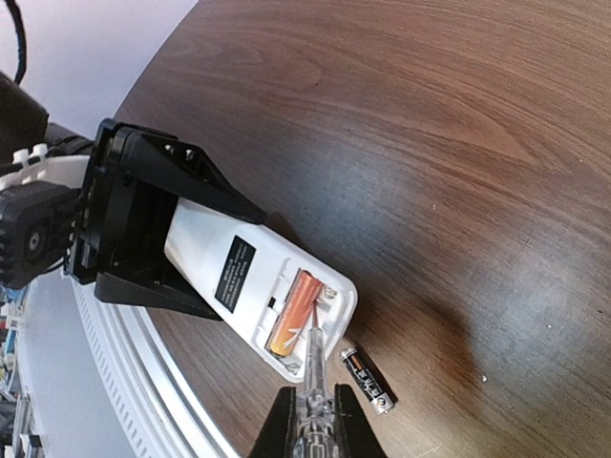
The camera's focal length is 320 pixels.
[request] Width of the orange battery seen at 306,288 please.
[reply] 1.1 cm
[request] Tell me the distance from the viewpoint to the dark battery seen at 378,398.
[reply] 15.3 cm
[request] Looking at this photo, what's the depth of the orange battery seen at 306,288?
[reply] 13.7 cm
